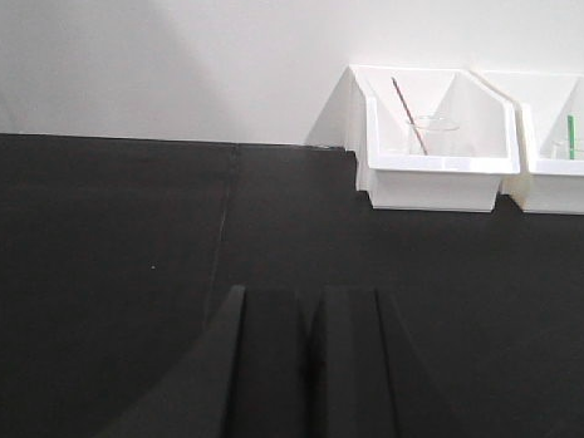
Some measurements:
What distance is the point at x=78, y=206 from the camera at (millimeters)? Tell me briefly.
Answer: Somewhere near 614 mm.
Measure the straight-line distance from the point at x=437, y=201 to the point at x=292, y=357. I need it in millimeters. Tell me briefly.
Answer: About 553 mm apart.
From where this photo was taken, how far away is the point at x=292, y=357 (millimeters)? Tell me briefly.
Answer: 96 mm or so.
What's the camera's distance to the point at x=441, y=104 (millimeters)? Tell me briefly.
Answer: It's about 782 mm away.
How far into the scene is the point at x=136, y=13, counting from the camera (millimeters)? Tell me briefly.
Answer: About 742 mm from the camera.
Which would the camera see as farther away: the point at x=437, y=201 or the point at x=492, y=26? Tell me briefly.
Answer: The point at x=492, y=26 is the farther one.
